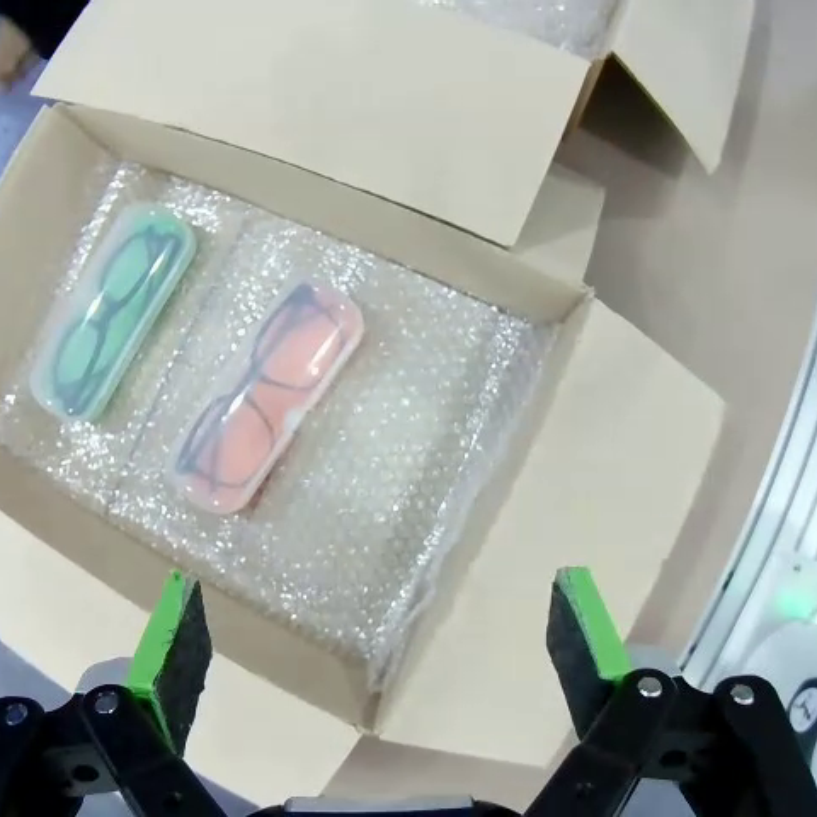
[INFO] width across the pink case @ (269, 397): 5.3 centimetres
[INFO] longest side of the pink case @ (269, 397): 17.4 centimetres
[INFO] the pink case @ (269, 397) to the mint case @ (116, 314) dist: 13.3 centimetres
